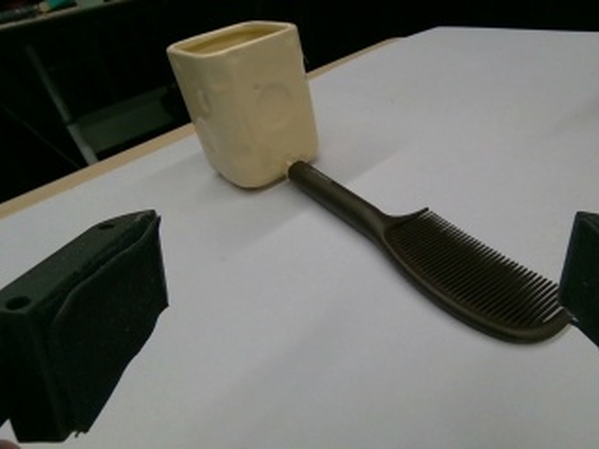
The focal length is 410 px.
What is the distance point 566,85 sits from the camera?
0.383 metres

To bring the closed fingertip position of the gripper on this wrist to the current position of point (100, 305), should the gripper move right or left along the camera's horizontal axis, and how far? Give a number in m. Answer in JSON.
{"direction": "left", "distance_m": 0.054}

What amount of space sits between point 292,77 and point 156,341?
201 mm

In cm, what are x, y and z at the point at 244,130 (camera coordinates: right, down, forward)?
(-3.9, -6.8, 29.8)

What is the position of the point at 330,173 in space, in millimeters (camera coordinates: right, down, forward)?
(26, -42, 335)

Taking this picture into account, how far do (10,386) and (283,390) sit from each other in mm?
135

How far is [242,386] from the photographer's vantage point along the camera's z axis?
0.190 meters

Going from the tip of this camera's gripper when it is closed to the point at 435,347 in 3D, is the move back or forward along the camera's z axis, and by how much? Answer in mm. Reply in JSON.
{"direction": "forward", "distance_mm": 73}

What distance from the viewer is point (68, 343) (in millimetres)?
66

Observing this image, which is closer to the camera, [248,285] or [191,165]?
[248,285]

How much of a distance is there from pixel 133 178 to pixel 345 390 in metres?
0.311

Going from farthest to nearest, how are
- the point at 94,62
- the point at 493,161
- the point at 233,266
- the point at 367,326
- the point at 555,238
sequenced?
the point at 94,62, the point at 493,161, the point at 233,266, the point at 555,238, the point at 367,326

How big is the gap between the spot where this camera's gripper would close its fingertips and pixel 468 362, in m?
0.103

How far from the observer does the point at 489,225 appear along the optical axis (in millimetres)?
242

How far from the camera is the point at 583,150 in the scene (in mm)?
287

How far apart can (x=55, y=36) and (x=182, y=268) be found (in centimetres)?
94.3

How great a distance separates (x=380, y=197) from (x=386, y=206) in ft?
0.044

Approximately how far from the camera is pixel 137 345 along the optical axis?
3.36 inches

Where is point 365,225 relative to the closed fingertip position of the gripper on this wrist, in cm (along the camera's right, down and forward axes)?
(2.3, -0.1, 14.2)

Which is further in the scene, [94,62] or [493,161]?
[94,62]

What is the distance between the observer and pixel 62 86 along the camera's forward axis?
5.338 feet

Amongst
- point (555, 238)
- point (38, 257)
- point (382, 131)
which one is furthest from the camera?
point (382, 131)

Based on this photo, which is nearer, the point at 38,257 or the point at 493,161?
the point at 493,161

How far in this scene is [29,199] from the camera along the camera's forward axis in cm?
46.6

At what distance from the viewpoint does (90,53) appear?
5.381 ft

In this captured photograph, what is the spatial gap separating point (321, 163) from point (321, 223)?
0.286 ft

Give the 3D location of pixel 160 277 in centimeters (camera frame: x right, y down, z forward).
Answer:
(-3.1, 1.2, 9.4)
